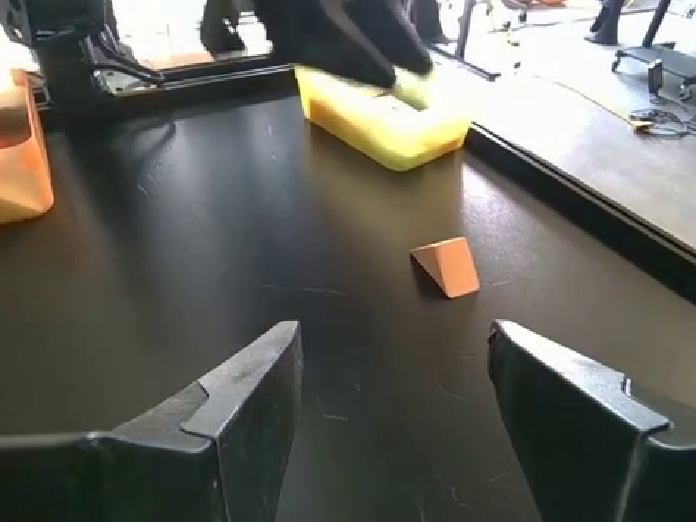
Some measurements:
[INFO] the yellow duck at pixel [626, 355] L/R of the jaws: Not in this picture.
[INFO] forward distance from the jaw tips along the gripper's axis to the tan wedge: 23.4 cm.
